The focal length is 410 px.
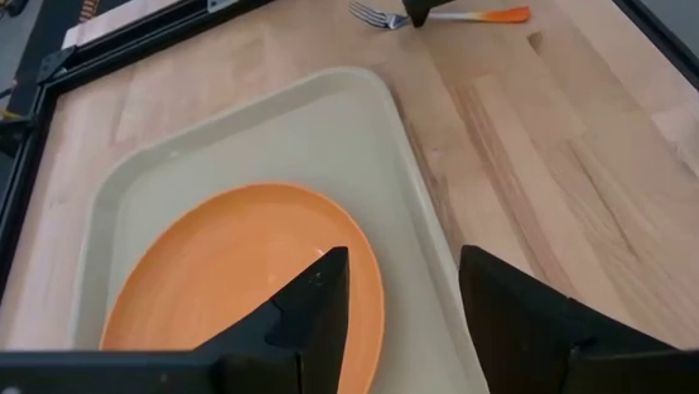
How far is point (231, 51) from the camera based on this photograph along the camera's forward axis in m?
0.581

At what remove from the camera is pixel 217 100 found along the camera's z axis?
534mm

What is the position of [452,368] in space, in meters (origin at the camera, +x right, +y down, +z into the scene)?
(0.073, 0.122, 0.285)

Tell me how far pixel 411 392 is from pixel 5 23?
15.098 ft

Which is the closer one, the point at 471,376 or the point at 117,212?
the point at 471,376

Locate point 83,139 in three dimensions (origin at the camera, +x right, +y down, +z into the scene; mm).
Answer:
(-374, -81, 594)

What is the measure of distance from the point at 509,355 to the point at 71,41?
2.941 ft

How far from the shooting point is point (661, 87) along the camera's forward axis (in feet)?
1.099

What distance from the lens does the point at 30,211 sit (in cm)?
55.3

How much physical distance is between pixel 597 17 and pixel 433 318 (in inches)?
13.55

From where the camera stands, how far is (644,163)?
0.309m

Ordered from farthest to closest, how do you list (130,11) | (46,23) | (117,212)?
(46,23)
(130,11)
(117,212)

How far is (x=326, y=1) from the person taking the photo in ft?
1.852

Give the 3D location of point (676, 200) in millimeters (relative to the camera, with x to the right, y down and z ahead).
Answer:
(244, 2, 288)

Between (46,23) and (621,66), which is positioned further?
(46,23)

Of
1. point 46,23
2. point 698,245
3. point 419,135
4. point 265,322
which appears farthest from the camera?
point 46,23

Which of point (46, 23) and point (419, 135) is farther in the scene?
point (46, 23)

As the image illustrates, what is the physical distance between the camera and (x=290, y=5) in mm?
589

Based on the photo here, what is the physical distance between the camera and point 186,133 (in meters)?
0.486

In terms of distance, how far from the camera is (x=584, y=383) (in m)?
0.055

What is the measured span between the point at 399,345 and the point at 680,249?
212mm

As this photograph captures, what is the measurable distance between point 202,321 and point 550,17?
1.507 feet

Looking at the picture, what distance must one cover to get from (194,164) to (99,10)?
323.2 cm
